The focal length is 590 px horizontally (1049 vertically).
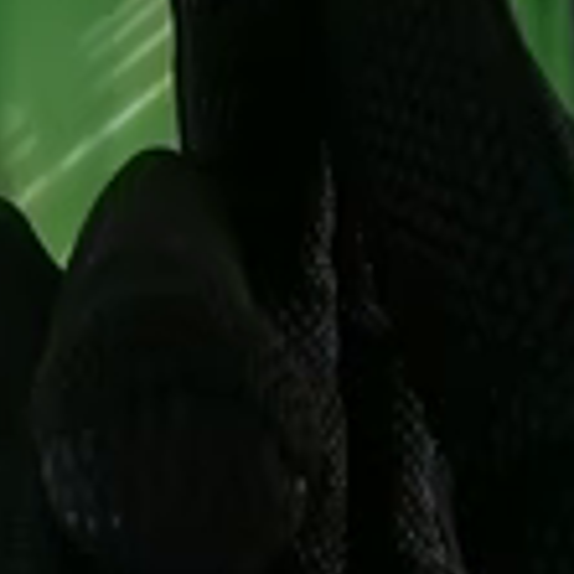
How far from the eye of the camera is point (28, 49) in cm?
121.2

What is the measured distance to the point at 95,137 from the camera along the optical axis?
1.283 metres

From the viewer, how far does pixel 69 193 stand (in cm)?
129.8

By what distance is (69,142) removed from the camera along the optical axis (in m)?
1.274

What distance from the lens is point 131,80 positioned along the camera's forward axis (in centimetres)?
126.9

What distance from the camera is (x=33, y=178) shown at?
1.274 metres
